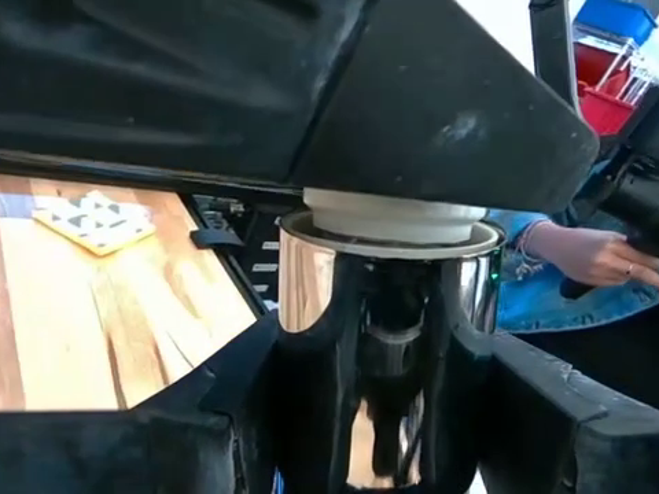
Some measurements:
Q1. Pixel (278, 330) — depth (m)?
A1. 0.087

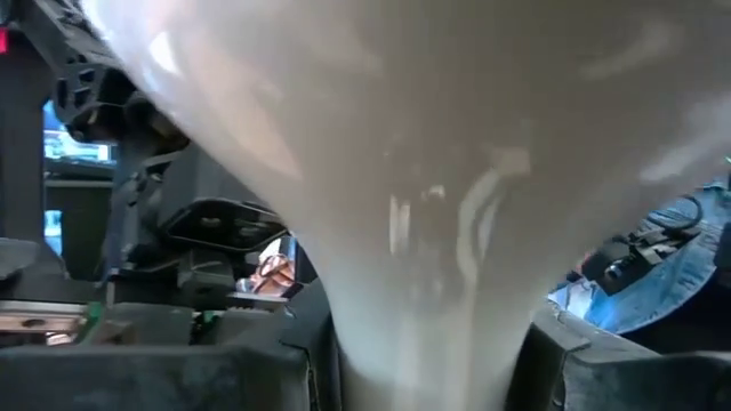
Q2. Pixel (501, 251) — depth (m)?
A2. 0.055

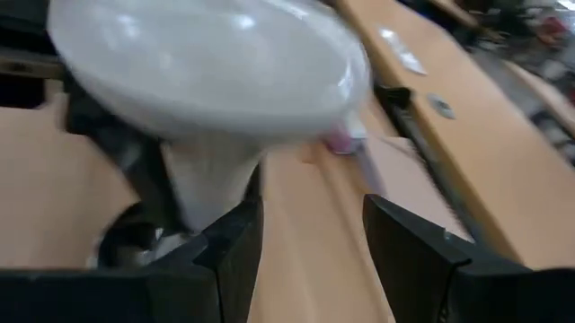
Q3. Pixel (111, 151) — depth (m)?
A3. 0.134

